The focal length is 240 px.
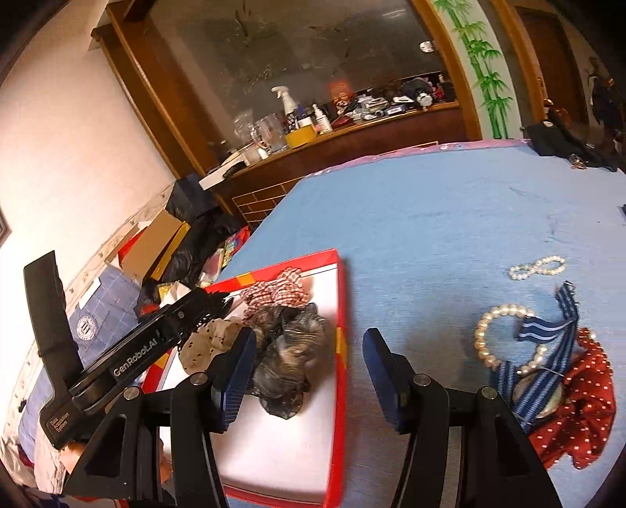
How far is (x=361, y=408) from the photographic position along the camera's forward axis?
0.542 ft

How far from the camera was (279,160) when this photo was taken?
0.848m

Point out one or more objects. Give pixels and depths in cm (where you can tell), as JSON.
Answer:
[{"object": "red dotted scrunchie", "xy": [579, 410]}, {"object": "blue tablecloth", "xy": [430, 219], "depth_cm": 29.5}, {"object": "grey scrunchie", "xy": [290, 352], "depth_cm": 16.1}, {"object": "pearl bracelet", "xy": [505, 332]}, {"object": "blue striped ribbon", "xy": [559, 362]}]

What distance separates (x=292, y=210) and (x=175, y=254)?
0.720 metres

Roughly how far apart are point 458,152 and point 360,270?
39.7 centimetres

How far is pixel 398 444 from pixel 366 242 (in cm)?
25.1

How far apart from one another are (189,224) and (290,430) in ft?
3.878

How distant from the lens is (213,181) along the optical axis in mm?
1080

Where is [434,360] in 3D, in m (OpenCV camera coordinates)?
(0.102, 0.074, 0.167)

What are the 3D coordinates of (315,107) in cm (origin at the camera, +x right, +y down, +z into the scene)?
(2.4, -54.4, 67.2)

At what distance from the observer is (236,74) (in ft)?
2.579

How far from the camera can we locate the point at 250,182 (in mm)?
1008

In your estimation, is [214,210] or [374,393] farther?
[214,210]

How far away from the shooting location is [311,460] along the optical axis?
142mm

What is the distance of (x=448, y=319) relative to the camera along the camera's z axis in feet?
0.610

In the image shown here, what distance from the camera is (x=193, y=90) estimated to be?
0.922m

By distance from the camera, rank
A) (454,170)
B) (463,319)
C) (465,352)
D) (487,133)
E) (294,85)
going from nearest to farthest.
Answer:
(465,352), (463,319), (454,170), (487,133), (294,85)

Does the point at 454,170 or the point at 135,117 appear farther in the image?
the point at 135,117
